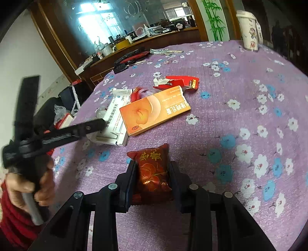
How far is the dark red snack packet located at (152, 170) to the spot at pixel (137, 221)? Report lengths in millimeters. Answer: 66
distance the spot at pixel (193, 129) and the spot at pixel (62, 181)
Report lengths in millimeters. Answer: 277
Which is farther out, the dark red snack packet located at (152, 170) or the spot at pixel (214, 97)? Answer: spot at pixel (214, 97)
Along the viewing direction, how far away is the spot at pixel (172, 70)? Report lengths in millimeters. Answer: 299
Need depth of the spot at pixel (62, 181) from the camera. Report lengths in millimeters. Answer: 188
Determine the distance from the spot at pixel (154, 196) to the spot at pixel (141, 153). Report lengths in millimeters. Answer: 47
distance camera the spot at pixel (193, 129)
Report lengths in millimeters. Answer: 155
